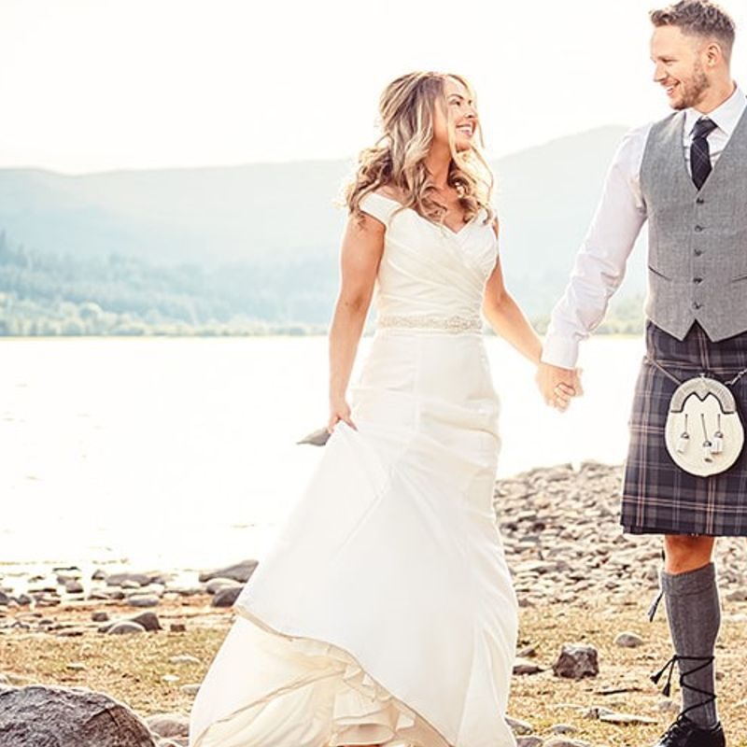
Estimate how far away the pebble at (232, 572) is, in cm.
1177.7
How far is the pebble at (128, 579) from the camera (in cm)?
1178.9
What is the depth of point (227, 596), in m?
10.35
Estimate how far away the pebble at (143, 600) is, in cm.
1047.7
